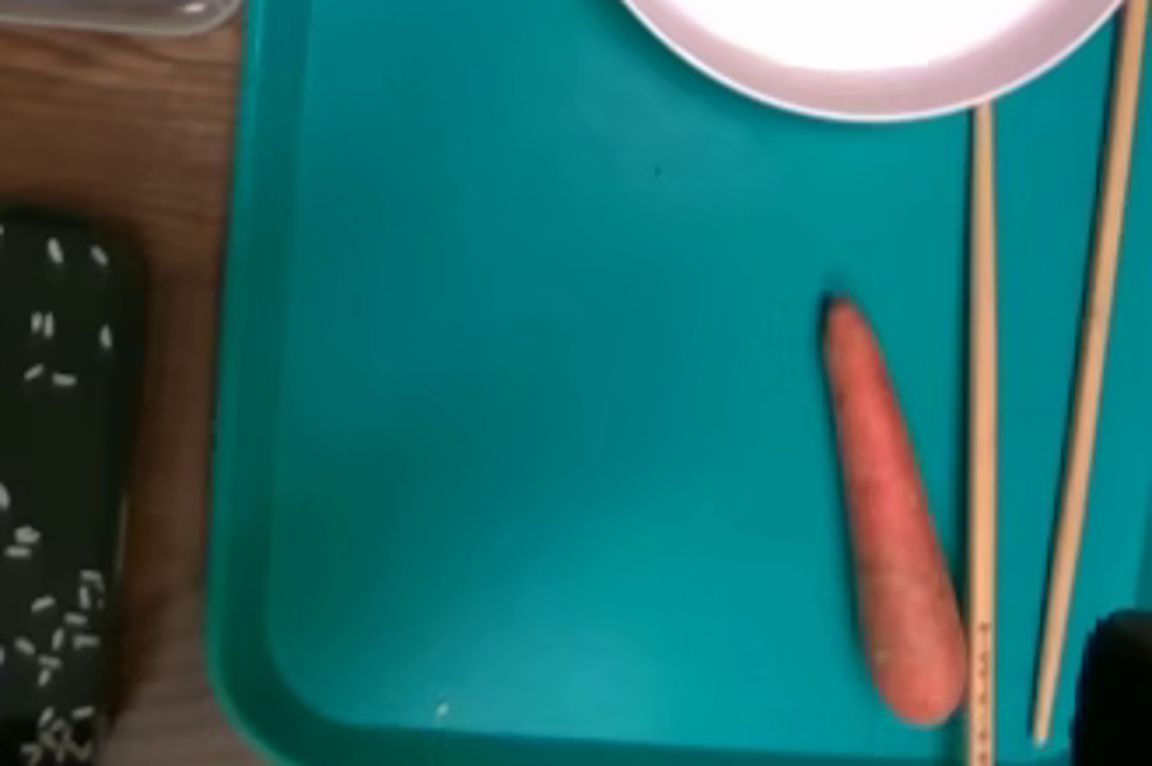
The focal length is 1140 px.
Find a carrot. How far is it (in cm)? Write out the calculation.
Position in the image: (905, 596)
Edge pixels: (847, 303), (931, 722)
Size in pixels = √((931 - 847)² + (722 - 303)²) = 427 px
Physical size ≈ 12.5 cm
Distance = focal length · physical size / size in pixels = 1140 · 12.5 / 427 = 33.4 cm
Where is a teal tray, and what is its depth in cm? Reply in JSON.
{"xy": [530, 613], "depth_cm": 34.6}
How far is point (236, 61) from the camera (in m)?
0.329
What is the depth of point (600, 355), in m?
0.340
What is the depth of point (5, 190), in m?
0.328
